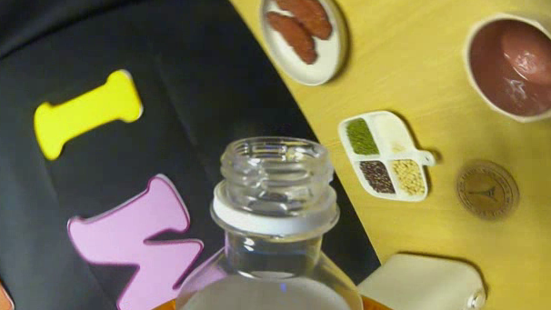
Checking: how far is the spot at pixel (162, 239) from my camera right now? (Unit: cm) 62.2 centimeters
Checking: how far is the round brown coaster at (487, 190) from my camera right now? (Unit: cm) 30.6 centimeters
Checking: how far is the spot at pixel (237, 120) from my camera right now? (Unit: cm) 72.7 centimeters
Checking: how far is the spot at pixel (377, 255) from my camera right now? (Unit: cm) 65.5 centimeters
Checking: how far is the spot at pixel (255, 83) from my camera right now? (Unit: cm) 76.3 centimeters
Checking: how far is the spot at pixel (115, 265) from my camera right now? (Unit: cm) 58.5 centimeters
